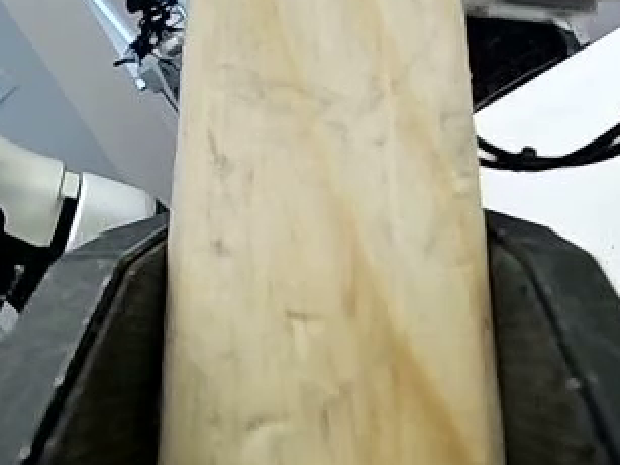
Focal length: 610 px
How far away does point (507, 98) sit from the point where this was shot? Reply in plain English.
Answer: Depth: 25.4 inches.
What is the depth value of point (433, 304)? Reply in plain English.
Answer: Somewhere near 2.9 inches.
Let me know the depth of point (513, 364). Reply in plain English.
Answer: Roughly 2.8 inches.
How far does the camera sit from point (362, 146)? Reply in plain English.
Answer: That's 3.1 inches.
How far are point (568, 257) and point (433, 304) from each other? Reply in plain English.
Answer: I get 0.7 inches.
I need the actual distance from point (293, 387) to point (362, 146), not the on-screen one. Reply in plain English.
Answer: Close to 1.2 inches.
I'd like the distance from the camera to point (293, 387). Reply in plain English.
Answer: Estimated at 2.8 inches.
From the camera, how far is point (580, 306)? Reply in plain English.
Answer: Maybe 2.5 inches.
